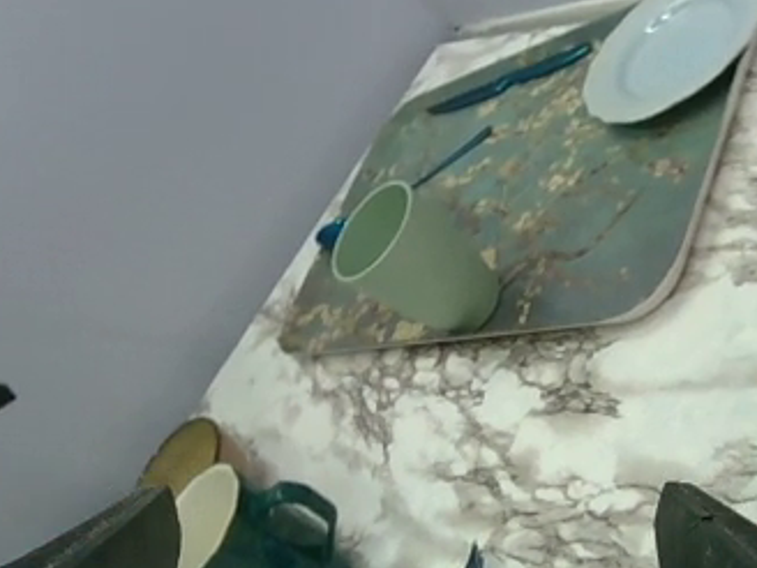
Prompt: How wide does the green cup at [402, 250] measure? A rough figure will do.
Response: 0.08 m

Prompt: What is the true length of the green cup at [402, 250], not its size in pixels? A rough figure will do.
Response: 0.12 m

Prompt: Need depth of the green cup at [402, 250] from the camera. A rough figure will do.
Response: 0.59 m

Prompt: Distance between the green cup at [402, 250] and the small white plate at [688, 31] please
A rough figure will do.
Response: 0.27 m

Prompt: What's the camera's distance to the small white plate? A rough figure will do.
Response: 0.65 m

